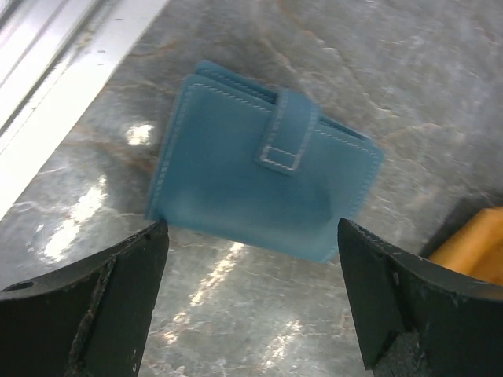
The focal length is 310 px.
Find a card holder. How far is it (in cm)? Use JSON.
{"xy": [257, 170], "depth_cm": 14.5}
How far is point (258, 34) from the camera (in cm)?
15.5
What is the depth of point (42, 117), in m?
0.141
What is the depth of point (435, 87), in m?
0.188
